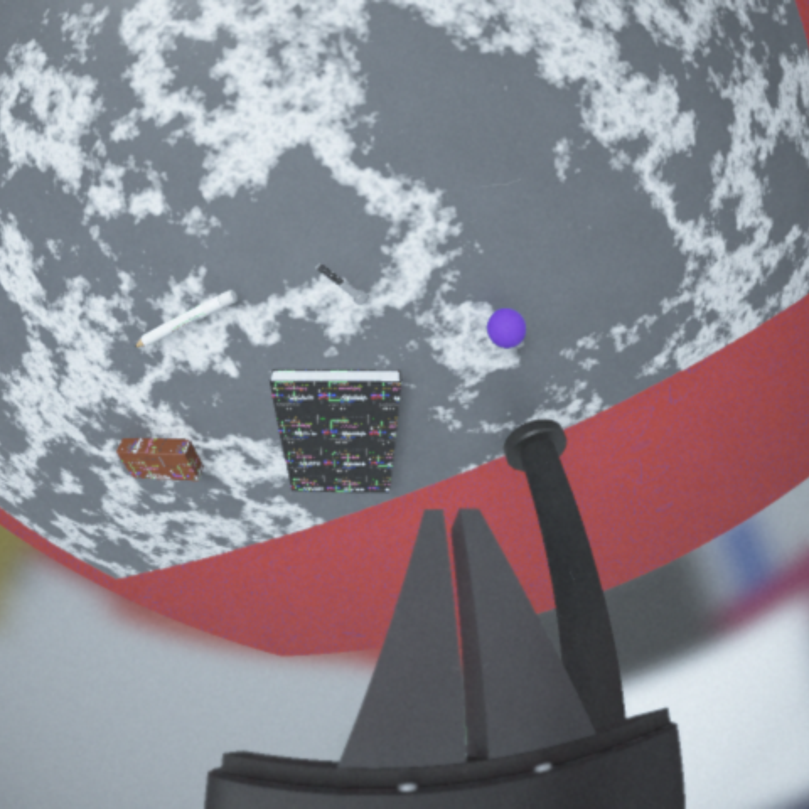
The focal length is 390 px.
[INFO] the book at (337, 427) separation from fingertips: 0.330 metres
[INFO] gap fingertips the ball at (506, 327): 0.262 metres
[INFO] gripper nearer the marker at (187, 317) vs the bolt at (344, 285): the bolt
[INFO] axial distance tip to pixel (486, 430): 0.269 metres
[INFO] TCP to pixel (309, 36) along tool axis: 0.265 metres
